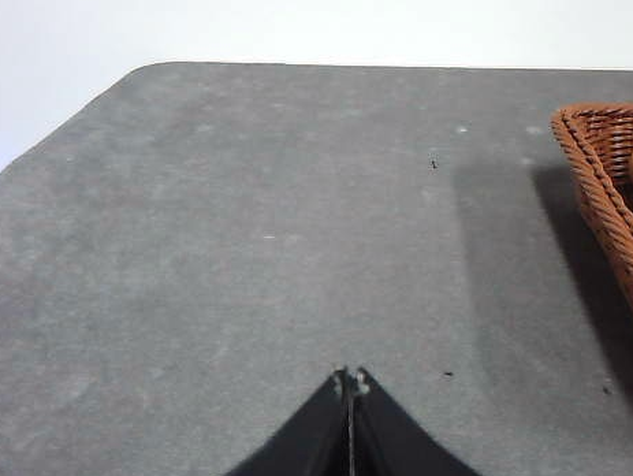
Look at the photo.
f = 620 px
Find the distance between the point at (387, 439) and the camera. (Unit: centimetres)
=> Around 9.5 centimetres
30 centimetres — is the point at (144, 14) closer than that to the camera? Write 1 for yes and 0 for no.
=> 0
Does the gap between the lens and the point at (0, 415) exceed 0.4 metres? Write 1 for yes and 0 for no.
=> 0
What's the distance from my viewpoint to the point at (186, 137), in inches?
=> Around 21.7 inches
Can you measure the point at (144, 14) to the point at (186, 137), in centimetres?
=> Around 25.9 centimetres
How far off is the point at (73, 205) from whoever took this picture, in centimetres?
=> Around 44.4 centimetres
